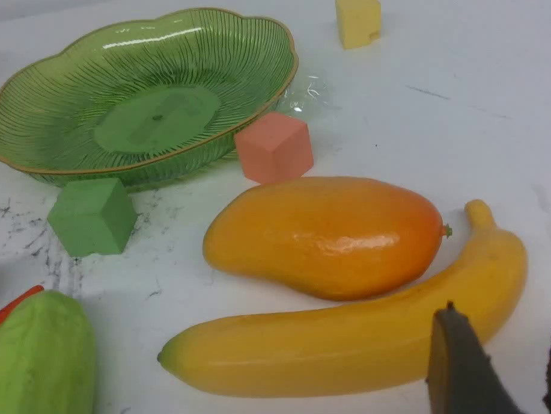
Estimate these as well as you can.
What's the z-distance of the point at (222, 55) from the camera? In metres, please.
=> 0.494
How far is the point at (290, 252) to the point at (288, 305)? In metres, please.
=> 0.041
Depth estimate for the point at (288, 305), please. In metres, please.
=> 0.289
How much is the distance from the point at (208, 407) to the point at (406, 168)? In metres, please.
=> 0.197
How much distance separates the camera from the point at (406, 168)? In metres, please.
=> 0.358
